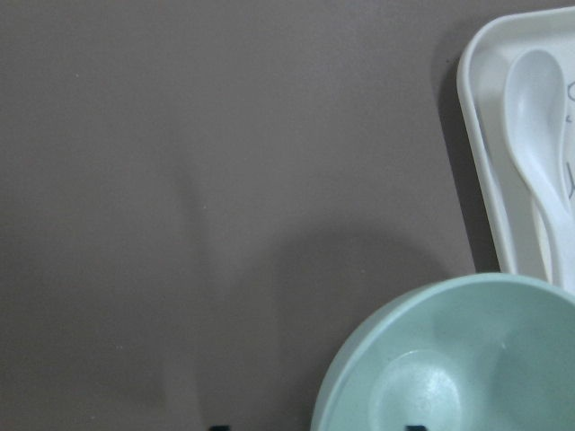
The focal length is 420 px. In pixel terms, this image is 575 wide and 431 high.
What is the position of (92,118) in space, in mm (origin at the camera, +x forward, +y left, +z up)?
(180, 84, 43)

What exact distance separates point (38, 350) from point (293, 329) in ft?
0.348

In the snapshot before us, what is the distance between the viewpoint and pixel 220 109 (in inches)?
7.49

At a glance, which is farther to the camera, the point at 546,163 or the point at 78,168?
the point at 546,163

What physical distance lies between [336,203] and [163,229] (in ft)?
0.260

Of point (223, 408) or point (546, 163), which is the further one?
point (546, 163)

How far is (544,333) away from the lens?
182mm

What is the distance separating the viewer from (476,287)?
17.7 centimetres

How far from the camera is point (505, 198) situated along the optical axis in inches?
8.23

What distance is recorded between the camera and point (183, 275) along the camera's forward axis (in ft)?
0.598

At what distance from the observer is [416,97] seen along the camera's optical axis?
8.22 inches

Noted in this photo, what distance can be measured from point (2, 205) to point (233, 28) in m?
0.126

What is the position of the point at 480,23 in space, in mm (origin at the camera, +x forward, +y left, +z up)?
(219, -101, 102)

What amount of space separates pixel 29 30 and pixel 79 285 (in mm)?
111

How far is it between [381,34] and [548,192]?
112 mm

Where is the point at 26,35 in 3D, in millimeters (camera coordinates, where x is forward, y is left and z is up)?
(177, 111, 78)

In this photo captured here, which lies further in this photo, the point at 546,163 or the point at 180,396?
the point at 546,163

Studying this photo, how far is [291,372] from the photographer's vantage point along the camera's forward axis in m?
0.188

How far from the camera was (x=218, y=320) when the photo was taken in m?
0.184

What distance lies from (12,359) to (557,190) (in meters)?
0.254

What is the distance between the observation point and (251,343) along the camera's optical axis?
0.609ft
